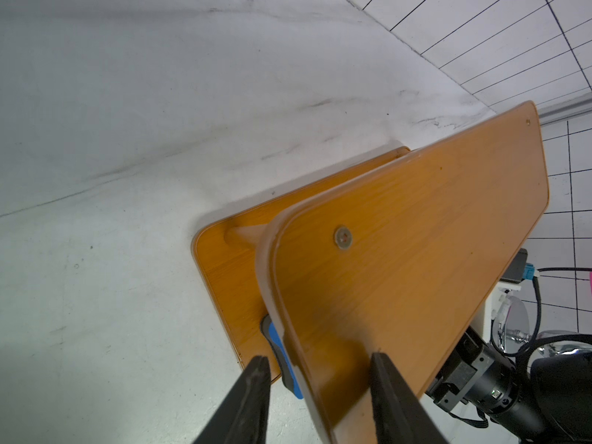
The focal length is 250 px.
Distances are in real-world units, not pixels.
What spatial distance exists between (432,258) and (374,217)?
0.045m

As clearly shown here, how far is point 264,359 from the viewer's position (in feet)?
0.295

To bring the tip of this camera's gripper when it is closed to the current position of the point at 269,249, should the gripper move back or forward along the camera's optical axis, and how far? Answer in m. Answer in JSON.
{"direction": "back", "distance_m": 0.019}

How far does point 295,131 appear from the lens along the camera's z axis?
0.831 feet

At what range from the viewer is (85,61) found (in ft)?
0.564

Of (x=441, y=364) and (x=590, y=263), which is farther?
(x=590, y=263)

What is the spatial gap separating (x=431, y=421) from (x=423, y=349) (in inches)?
2.25

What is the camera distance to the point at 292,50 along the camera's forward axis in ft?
0.842

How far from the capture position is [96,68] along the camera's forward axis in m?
0.175

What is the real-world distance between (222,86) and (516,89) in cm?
59.2

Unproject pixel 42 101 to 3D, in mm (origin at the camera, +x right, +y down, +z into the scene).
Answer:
(-151, -67, 161)

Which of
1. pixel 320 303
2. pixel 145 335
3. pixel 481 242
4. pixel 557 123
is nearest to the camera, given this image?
pixel 320 303

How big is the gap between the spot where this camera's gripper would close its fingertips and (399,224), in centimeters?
6.4

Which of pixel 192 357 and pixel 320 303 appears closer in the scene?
pixel 320 303

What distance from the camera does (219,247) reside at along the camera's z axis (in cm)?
20.2

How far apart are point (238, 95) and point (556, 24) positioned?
1.561 ft

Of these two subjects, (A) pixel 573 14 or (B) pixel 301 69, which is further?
(A) pixel 573 14

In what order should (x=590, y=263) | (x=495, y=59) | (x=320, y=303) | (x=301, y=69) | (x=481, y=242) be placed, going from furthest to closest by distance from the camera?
(x=590, y=263)
(x=495, y=59)
(x=301, y=69)
(x=481, y=242)
(x=320, y=303)

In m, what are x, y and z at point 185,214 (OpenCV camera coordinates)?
(-0.084, -0.005, 0.197)

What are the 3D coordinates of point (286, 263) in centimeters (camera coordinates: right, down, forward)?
(-0.3, 1.2, 7.8)

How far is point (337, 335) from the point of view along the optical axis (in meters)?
0.086

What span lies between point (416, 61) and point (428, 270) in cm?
38.5

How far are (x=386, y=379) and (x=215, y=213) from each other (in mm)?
170

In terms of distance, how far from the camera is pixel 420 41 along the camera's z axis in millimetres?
377

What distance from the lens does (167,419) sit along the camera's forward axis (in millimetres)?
183

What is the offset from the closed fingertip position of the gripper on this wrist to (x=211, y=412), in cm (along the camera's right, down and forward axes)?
(-7.2, 8.8, 10.3)

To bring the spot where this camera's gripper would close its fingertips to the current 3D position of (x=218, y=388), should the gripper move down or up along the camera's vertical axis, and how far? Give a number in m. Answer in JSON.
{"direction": "down", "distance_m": 0.073}
